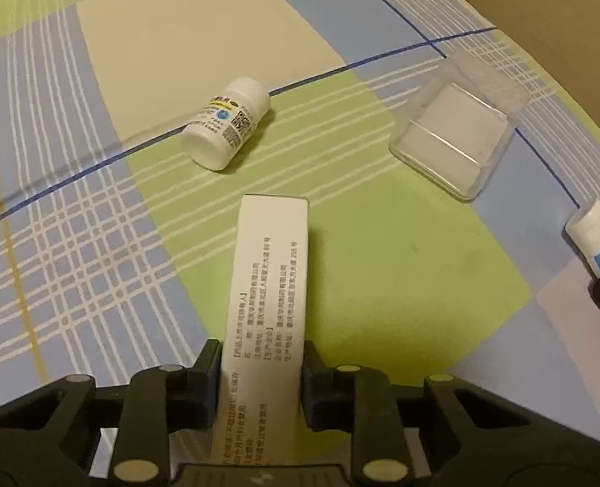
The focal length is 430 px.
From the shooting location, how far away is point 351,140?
0.741 ft

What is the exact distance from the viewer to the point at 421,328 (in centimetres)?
18.3

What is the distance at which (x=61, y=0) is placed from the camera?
0.872ft

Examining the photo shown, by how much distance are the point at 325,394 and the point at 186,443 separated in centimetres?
7.6

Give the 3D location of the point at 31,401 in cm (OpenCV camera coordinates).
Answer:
(-5.8, 3.5, 7.4)

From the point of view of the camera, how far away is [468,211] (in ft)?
0.702

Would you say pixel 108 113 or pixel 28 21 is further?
pixel 28 21

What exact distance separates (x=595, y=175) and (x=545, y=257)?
9.6 centimetres

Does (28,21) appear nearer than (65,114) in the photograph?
No

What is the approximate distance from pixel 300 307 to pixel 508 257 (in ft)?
0.422

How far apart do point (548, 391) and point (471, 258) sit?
79mm

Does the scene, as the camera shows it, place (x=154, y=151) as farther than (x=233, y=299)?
Yes

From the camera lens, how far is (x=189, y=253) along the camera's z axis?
0.616 feet

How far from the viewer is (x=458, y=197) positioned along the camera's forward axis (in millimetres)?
216

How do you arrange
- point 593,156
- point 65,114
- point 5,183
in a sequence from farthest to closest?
1. point 593,156
2. point 65,114
3. point 5,183

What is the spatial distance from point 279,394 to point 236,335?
0.023 m

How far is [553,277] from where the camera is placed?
20.2 cm

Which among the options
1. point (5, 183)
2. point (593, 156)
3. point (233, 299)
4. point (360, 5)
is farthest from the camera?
point (360, 5)

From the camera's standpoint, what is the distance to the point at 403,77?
0.833 feet

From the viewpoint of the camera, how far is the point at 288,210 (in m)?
0.153

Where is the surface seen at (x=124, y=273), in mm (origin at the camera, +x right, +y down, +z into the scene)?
(-79, 13, 180)

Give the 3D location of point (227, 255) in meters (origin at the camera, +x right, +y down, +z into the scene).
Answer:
(-0.032, 0.005, 0.189)

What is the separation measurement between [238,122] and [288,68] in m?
0.073
